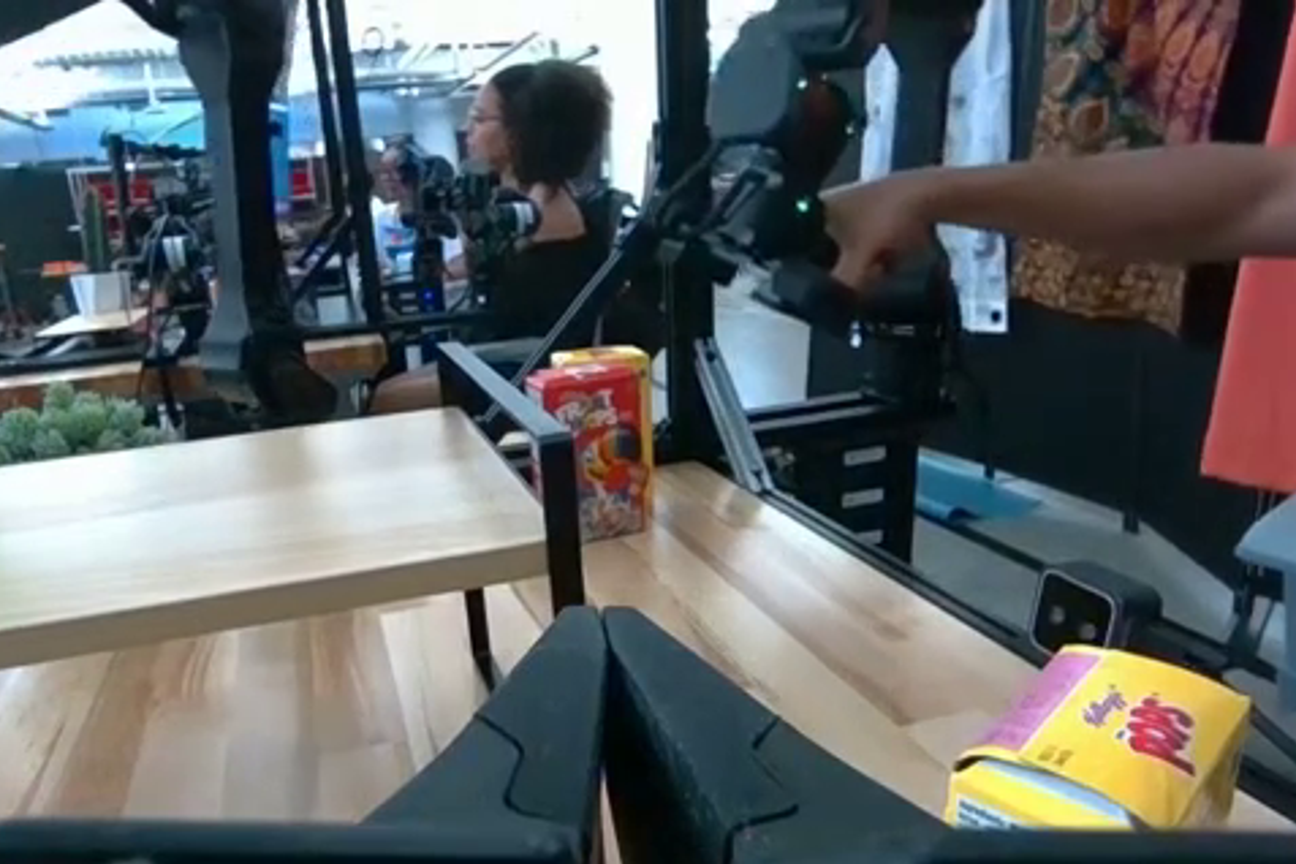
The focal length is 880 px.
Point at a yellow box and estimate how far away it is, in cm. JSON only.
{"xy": [1109, 751], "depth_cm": 18.8}
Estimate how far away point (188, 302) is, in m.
1.829
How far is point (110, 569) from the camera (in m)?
0.279
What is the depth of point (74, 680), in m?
0.520
